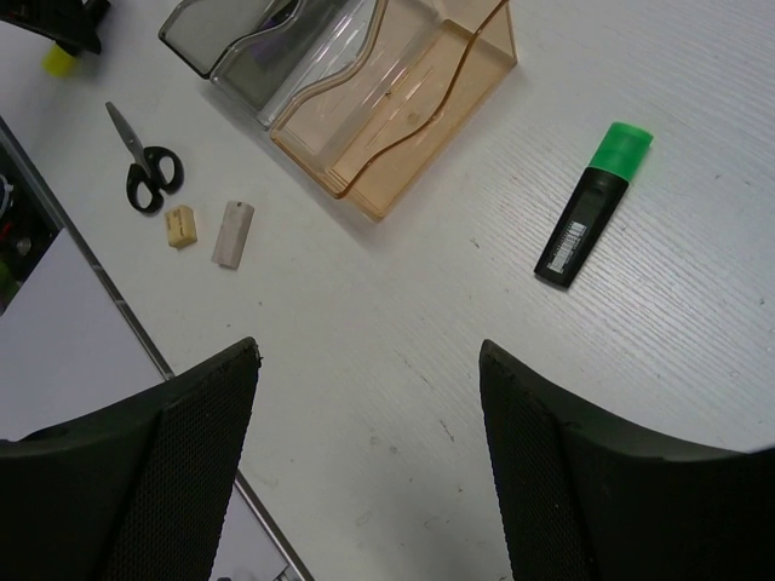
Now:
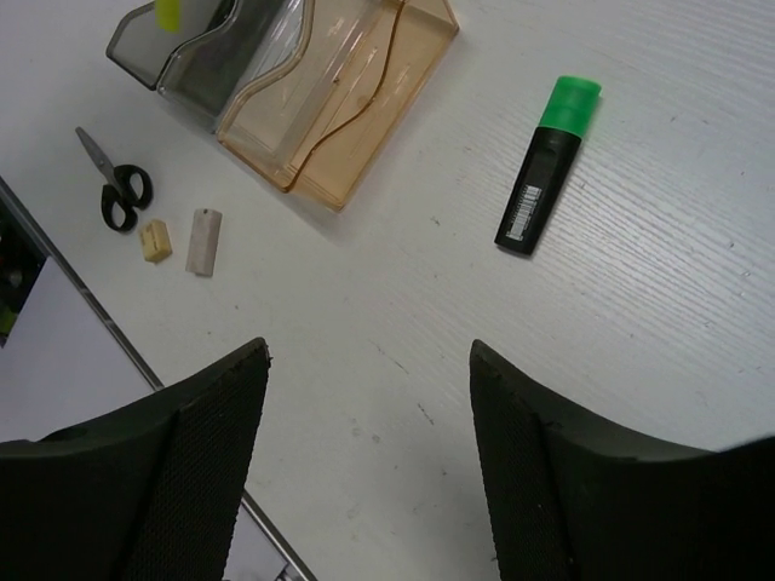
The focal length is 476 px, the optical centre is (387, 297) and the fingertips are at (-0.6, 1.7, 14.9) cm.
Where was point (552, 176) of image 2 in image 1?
[598, 216]
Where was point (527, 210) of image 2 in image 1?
[570, 244]
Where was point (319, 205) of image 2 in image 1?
[359, 212]
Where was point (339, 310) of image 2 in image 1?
[368, 319]
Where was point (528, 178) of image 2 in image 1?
[574, 214]
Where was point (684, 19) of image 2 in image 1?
[736, 85]
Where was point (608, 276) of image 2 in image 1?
[641, 317]
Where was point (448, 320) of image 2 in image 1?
[478, 341]
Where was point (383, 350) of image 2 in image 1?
[409, 363]
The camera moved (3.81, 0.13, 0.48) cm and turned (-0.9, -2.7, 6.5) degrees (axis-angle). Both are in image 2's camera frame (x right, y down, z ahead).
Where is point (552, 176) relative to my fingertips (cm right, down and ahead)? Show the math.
Same point in image 1: (598, 216)
Lens distortion: small
Corrected for the turn = (598, 216) rotated by (0.9, 2.7, -6.5) degrees = (615, 181)
Parallax in x = 615 - 552 = 63 px
Pixels from centre = 615 - 387 = 228 px
Depth = (focal length * move right - pixels from centre * move ahead) / parallax = (476 * 3.81 - 228 * 0.48) / 63 = (1813.56 - 109.44) / 63 = 1704.12 / 63 = 27.0 cm
Right of the camera = (x - centre x) * depth / focal length = (552 - 387) * 27.0 / 476 = 9.4 cm
Down from the camera = (y - centre y) * depth / focal length = (176 - 297) * 27.0 / 476 = -6.9 cm
From the fingertips = (right, down, depth) - fingertips = (9.4, -6.9, 27.0) - (-0.6, 1.7, 14.9) = (10.0, -8.6, 12.1) cm
Between the fingers? no
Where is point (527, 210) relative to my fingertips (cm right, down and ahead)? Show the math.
Same point in image 1: (570, 244)
Lens distortion: small
Corrected for the turn = (570, 244) rotated by (0.9, 2.7, -6.5) degrees = (589, 213)
Parallax in x = 589 - 527 = 62 px
Pixels from centre = 589 - 387 = 202 px
Depth = (focal length * move right - pixels from centre * move ahead) / parallax = (476 * 3.81 - 202 * 0.48) / 62 = (1813.56 - 96.96) / 62 = 1716.6 / 62 = 27.7 cm
Right of the camera = (x - centre x) * depth / focal length = (527 - 387) * 27.7 / 476 = 8.1 cm
Down from the camera = (y - centre y) * depth / focal length = (210 - 297) * 27.7 / 476 = -5.1 cm
From the fingertips = (right, down, depth) - fingertips = (8.1, -5.1, 27.7) - (-0.6, 1.7, 14.9) = (8.7, -6.8, 12.8) cm
Between the fingers? no
